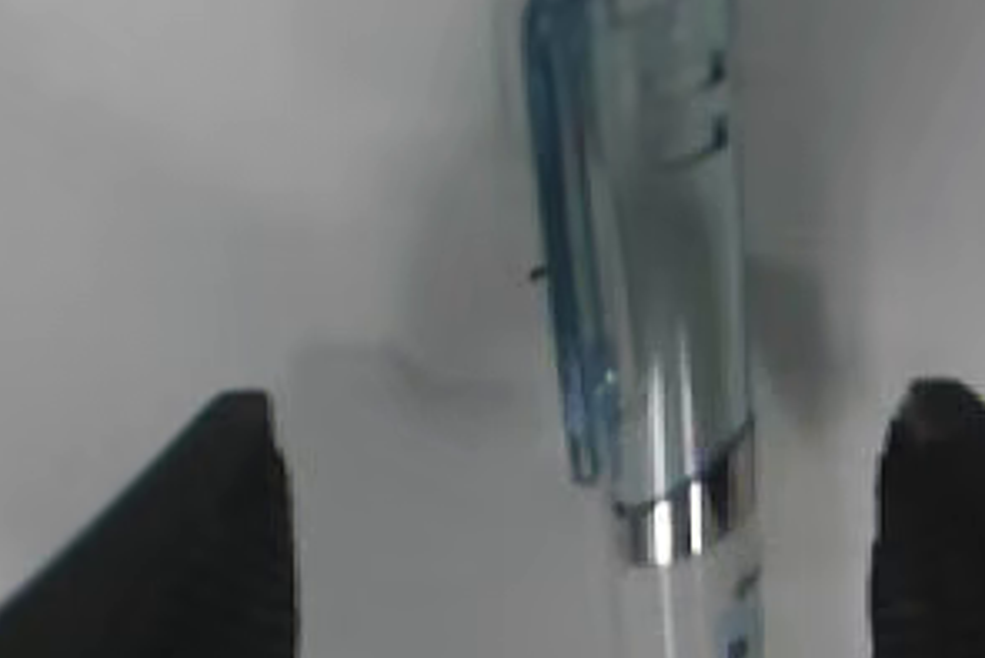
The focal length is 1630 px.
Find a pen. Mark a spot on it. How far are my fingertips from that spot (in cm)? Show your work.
Where the fingertips would meet: at (575, 434), depth ≈ 12.1 cm
Pen: at (632, 11), depth ≈ 11.6 cm
Ahead = object depth - fingertip depth = 11.6 - 12.1 = -0.5 cm
Right of the fingertips ≈ 0.4 cm
Down from the fingertips ≈ -3.1 cm
Total distance = √(ahead² + right² + down²) = √((-0.5)² + 0.4² + (-3.1)²) = 3.2 cm
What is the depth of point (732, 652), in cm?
13.2
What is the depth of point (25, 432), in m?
0.133
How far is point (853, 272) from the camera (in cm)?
13.1
